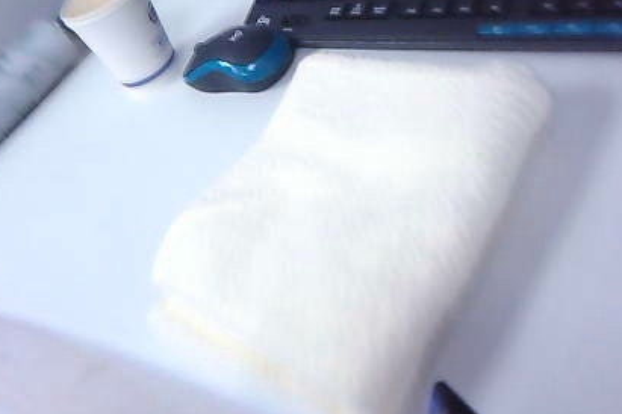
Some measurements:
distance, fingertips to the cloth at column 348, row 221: 25.5 cm.
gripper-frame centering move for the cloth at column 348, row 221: Right 6.4 cm, down 13.7 cm.
